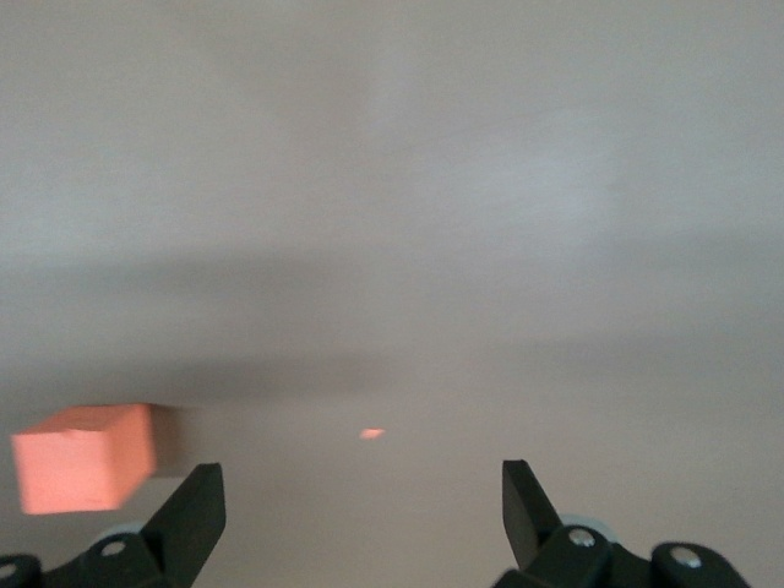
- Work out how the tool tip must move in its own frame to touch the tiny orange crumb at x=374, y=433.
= left by 0.2 in, down by 3.4 in, forward by 9.4 in
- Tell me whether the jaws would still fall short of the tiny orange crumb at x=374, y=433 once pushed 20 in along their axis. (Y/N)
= N
